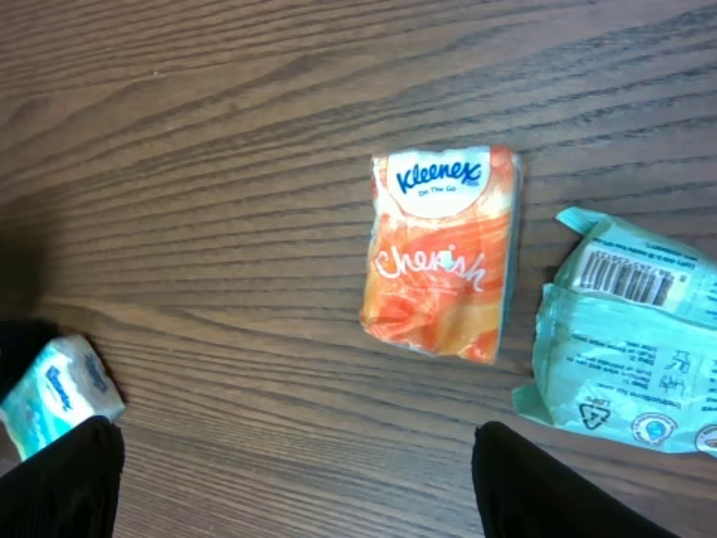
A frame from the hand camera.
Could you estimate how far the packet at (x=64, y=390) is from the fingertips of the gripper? 221 millimeters
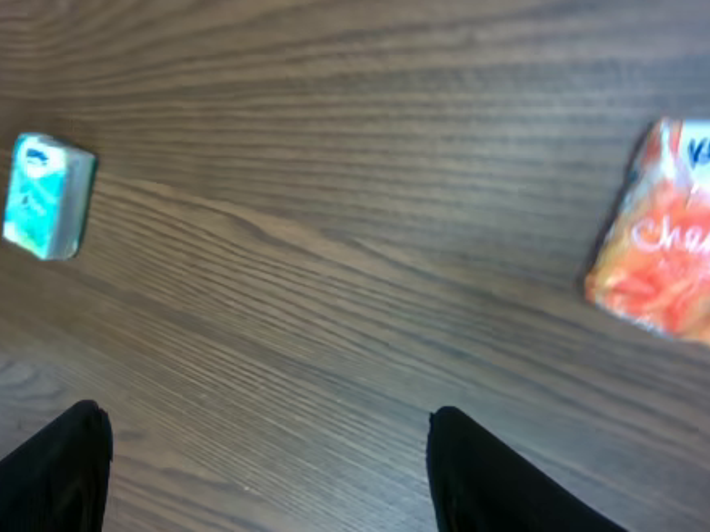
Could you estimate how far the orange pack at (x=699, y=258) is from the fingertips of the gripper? 168 millimeters
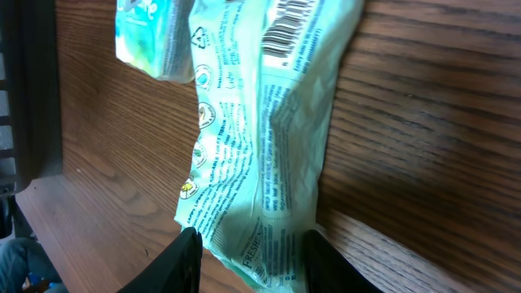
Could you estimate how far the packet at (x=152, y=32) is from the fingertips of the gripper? 106 millimeters
